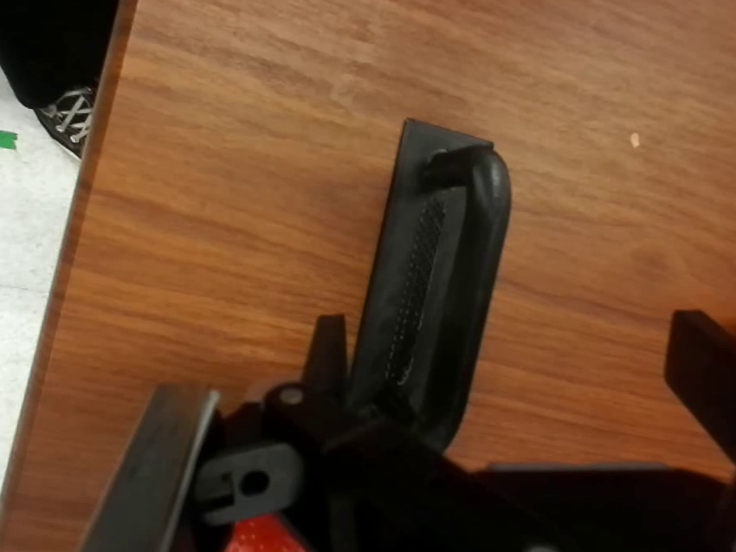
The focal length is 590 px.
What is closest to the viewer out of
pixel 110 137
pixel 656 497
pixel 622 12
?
pixel 656 497

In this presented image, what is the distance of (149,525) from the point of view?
8.4 cm

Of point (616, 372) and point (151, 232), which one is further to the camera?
point (616, 372)

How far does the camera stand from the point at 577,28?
8.60 inches

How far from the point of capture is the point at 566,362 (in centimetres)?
23.3

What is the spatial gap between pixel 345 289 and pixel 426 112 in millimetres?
70

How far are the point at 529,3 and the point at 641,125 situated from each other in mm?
65

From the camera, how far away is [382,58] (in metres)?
0.206

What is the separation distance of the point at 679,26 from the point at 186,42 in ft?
0.608

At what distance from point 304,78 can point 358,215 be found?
0.050 metres

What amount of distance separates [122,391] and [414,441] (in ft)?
0.455

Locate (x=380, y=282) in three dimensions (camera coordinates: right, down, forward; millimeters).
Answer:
(5, 2, 211)

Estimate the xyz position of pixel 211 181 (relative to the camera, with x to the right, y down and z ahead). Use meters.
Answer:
(-0.052, -0.031, 0.199)

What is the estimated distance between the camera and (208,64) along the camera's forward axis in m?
0.195

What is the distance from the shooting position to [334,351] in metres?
0.136

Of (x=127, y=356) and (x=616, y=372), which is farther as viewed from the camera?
(x=616, y=372)

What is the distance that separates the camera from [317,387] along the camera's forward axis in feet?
0.400

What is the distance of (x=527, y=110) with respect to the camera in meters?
0.218

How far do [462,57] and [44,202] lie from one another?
0.820m

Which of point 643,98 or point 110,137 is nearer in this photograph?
point 110,137

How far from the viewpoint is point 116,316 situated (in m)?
0.198

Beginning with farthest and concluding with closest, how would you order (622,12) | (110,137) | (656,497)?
(622,12), (110,137), (656,497)

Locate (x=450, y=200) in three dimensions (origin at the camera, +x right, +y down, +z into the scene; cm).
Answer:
(3.0, -2.7, 21.2)
